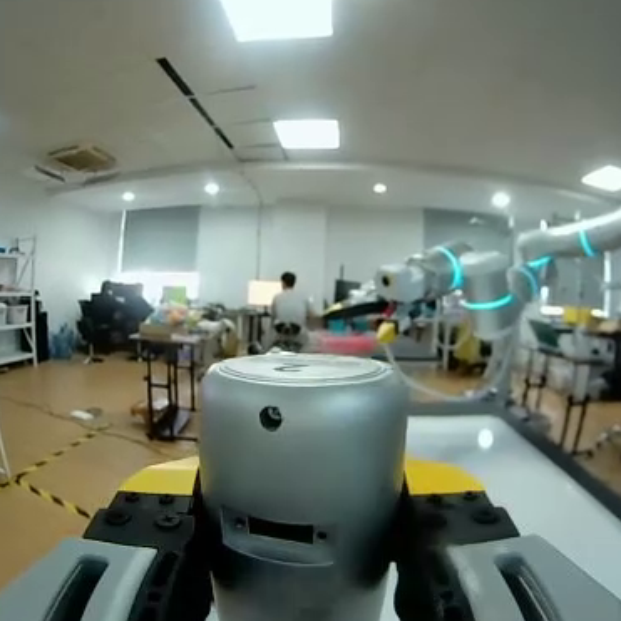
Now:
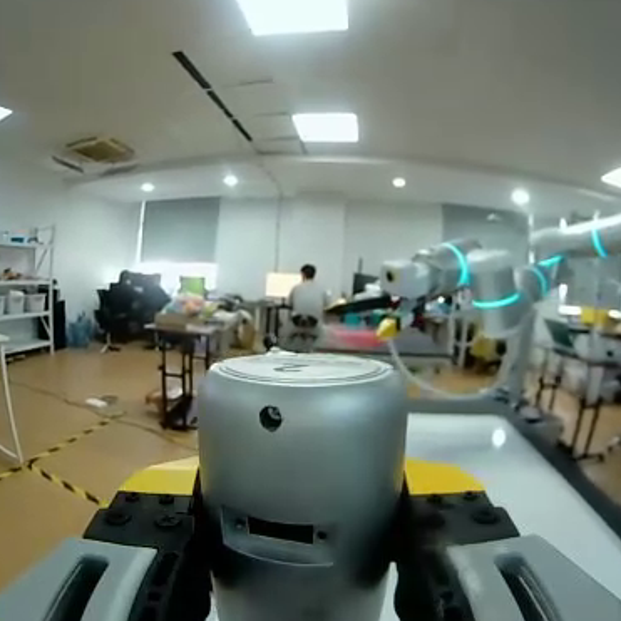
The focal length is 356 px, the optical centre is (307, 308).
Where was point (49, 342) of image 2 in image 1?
[32, 354]
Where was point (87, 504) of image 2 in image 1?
[78, 518]
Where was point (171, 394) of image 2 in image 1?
[157, 404]
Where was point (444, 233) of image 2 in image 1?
[425, 237]
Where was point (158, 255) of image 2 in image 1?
[139, 264]
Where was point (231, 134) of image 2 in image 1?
[213, 142]
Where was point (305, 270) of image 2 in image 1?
[285, 278]
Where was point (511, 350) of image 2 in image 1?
[497, 352]
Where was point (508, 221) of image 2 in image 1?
[490, 224]
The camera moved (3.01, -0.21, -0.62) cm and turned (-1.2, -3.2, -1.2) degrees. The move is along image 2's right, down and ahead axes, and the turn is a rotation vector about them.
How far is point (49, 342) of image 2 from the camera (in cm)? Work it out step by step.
Same point in image 1: (32, 354)
Lens distortion: too large to triangulate
Estimated depth ~ 387.3 cm
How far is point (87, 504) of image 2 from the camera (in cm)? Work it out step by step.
Same point in image 1: (78, 518)
Lens distortion: too large to triangulate
Estimated depth ~ 126.4 cm
